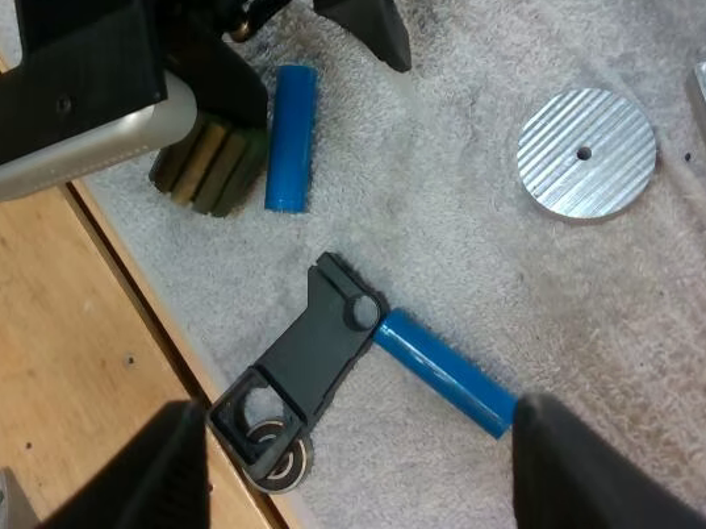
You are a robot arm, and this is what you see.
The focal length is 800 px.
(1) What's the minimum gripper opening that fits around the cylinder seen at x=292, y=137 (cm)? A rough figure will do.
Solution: 2 centimetres
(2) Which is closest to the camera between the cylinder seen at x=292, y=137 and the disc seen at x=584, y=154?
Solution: the disc
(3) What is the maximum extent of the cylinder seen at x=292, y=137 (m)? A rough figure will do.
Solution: 0.06 metres
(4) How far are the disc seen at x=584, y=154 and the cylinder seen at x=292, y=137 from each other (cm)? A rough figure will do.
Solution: 12 centimetres
